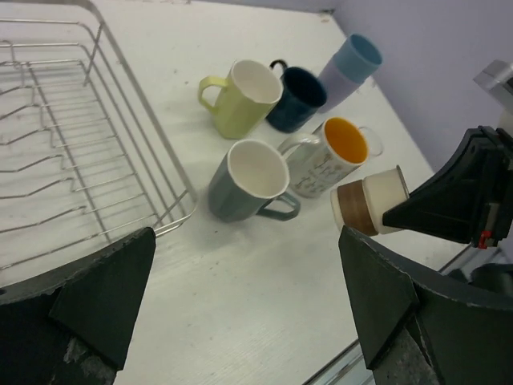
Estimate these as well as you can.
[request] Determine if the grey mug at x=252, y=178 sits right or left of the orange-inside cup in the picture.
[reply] Left.
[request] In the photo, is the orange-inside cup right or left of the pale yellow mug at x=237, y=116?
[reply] Right.
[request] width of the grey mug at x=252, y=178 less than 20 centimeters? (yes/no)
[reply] Yes.
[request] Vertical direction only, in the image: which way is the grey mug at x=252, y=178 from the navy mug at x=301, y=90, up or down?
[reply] Down.
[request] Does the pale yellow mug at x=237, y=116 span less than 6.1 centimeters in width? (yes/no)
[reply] No.
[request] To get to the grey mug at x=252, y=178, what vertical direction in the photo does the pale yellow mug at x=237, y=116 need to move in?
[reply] Down.
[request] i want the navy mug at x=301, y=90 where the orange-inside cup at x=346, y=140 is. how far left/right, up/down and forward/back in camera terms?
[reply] Right by 6.3 centimeters, down by 10.8 centimeters, back by 7.8 centimeters.
